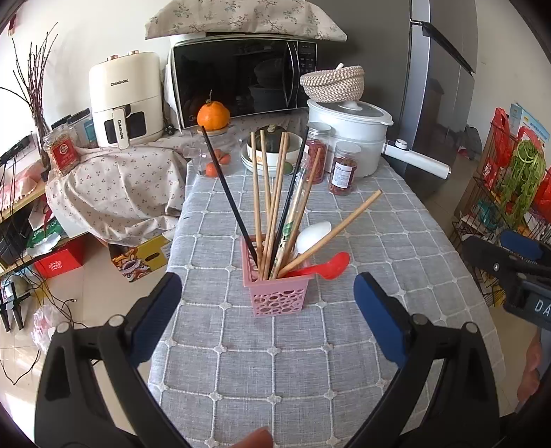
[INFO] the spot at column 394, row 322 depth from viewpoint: 7.0 centimeters
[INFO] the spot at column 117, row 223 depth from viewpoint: 54.3 centimeters
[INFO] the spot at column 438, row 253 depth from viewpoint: 36.2 centimeters
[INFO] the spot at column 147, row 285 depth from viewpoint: 63.8 centimeters
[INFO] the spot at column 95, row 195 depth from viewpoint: 46.3 centimeters
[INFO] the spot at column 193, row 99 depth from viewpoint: 47.0 centimeters
